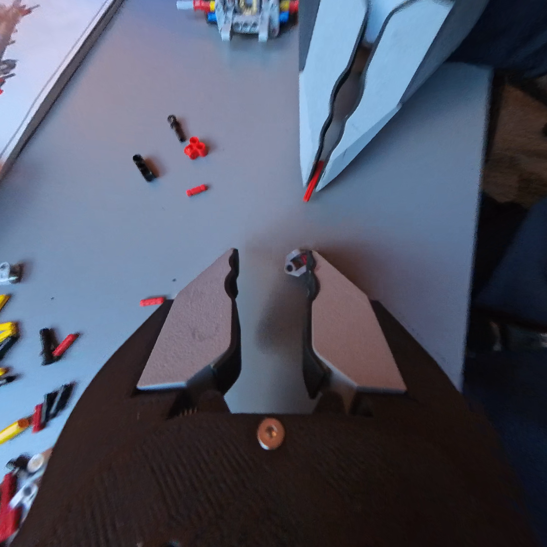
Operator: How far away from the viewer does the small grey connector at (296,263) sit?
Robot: 15.6 cm
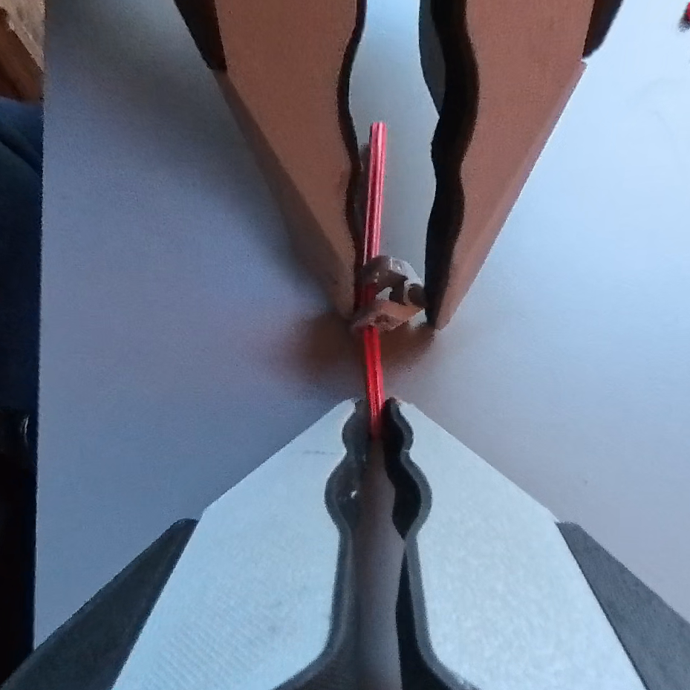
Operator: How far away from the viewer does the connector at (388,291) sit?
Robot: 16.0 cm
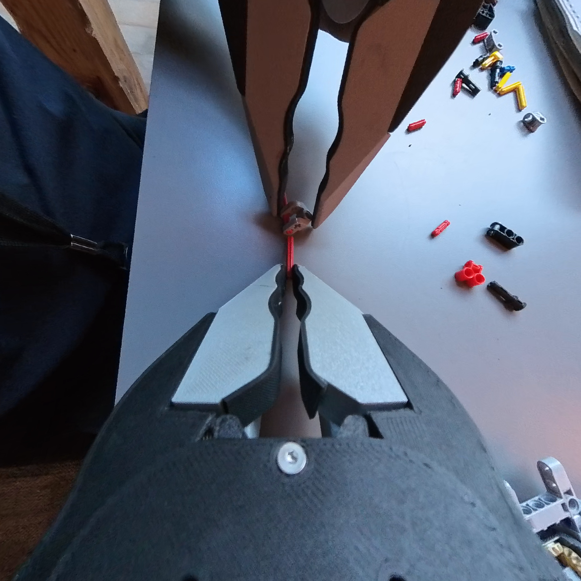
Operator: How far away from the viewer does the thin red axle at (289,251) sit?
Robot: 15.1 cm
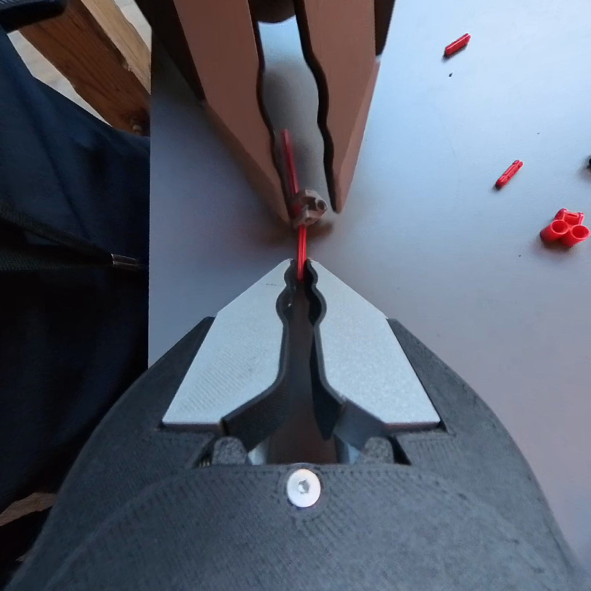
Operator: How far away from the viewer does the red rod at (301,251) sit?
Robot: 14.8 cm
